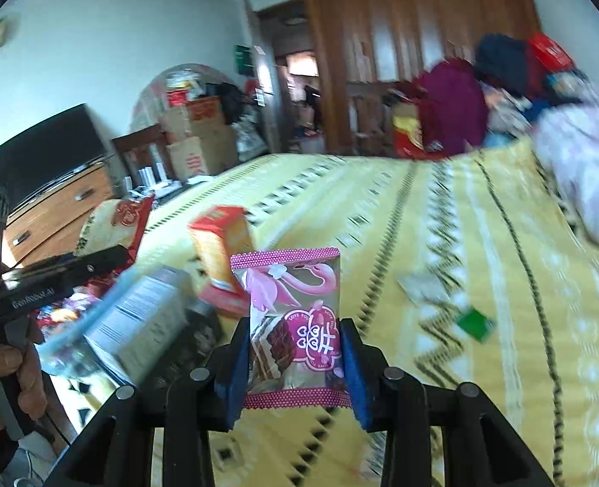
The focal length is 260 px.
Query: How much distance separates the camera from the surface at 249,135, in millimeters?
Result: The depth is 2047 millimeters.
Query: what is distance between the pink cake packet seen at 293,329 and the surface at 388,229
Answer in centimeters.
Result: I get 53.9 centimeters.
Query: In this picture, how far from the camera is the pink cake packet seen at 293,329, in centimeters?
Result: About 11.0 centimeters.
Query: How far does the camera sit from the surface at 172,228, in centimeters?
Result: 74.9 centimeters.
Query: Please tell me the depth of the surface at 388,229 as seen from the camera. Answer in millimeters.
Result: That's 598 millimeters.
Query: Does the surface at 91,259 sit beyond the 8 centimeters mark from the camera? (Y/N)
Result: Y
